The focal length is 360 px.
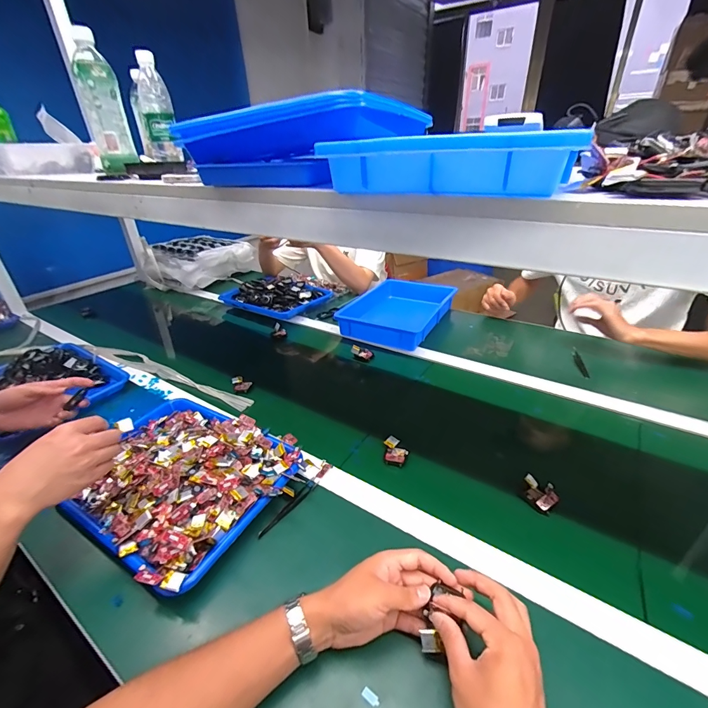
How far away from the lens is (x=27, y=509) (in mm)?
392

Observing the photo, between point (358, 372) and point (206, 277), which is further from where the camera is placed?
point (358, 372)

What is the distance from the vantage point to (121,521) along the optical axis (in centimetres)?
47.1

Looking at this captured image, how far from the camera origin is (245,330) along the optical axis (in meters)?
1.772

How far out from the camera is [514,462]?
1.229m

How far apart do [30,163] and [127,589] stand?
932mm

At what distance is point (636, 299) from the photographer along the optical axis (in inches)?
35.88

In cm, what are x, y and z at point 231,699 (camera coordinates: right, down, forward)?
(-10.7, 30.1, 31.4)

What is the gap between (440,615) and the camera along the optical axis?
35.2 centimetres

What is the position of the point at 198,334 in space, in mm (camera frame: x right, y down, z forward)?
(-688, -89, 1600)

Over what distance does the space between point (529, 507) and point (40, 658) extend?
28.78 inches

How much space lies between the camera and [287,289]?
1.137 metres

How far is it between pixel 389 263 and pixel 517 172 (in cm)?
238.4

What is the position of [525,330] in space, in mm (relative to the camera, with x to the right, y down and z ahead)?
(537, -74, 1128)

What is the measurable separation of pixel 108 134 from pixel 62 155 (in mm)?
369

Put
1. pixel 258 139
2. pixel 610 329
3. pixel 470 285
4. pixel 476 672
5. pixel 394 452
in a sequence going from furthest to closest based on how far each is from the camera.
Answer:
1. pixel 470 285
2. pixel 610 329
3. pixel 394 452
4. pixel 258 139
5. pixel 476 672

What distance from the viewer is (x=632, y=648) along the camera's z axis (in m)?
0.375

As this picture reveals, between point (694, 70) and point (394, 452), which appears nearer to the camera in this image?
point (394, 452)

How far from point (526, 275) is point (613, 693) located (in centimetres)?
102.8

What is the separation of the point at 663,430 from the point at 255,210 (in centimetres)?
75.8

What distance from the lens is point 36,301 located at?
1.623 meters

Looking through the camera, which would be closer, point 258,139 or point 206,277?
point 258,139

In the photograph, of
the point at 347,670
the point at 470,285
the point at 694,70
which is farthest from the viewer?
the point at 470,285
